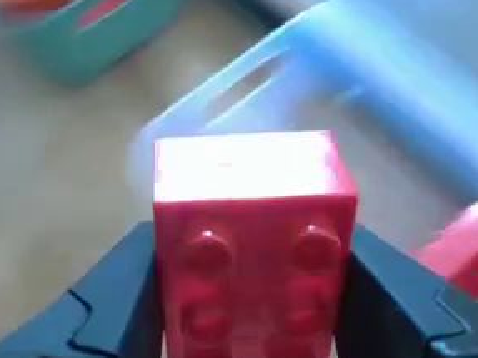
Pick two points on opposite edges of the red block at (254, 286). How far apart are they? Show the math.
Real span ≈ 2.9 cm
Endpoints: (163, 291), (343, 282)
Apparent span = √((343 − 163)² + (291 − 282)²) = 180 px
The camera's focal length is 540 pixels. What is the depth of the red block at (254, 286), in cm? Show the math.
Distance = focal length × real span / apparent span = 540 × 2.9 / 180 = 8.7 cm
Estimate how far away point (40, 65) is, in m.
0.334
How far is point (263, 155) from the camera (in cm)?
9.2
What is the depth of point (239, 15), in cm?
37.7
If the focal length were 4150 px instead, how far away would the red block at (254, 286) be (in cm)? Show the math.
Distance = focal length × real span / apparent span = 4150 × 2.9 / 180 = 66.9 cm
